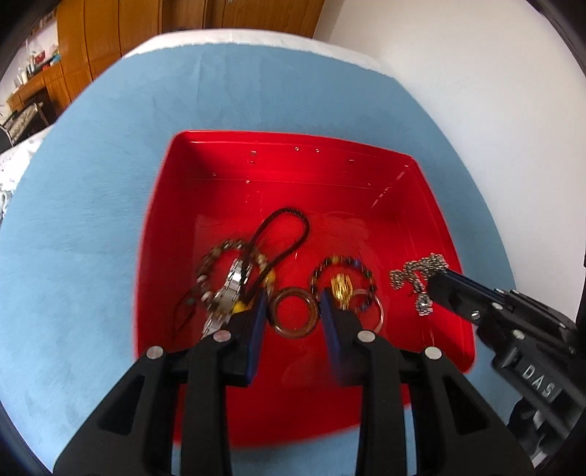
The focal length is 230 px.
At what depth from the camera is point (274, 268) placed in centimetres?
18.7

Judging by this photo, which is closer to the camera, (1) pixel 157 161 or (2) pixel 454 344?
(2) pixel 454 344

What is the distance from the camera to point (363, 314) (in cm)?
19.0

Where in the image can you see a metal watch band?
[229,282]

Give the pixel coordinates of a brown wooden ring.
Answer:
[295, 331]

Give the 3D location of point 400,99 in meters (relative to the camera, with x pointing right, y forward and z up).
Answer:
(0.298, 0.487, 0.400)

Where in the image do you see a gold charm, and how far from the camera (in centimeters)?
[342,286], 18.5 centimeters

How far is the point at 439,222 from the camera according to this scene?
183mm

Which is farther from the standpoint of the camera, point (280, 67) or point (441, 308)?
point (280, 67)

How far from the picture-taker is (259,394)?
14.2cm

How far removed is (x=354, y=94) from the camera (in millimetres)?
405

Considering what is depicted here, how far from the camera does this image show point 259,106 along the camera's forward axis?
0.975 ft

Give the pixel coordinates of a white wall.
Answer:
(476,73)

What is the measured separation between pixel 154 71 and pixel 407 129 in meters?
0.57

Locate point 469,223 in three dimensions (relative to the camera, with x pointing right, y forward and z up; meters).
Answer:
(0.304, 0.302, 0.030)

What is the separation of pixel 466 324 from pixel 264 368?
174 mm

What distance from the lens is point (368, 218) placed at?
0.24 metres

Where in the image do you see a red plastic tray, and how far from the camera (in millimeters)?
[293, 154], 209 millimeters

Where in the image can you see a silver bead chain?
(434, 263)

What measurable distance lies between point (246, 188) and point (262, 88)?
9.41 inches

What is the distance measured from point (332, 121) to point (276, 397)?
36.9 cm

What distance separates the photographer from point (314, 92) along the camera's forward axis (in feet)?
1.18

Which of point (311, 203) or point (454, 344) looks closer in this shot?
point (454, 344)
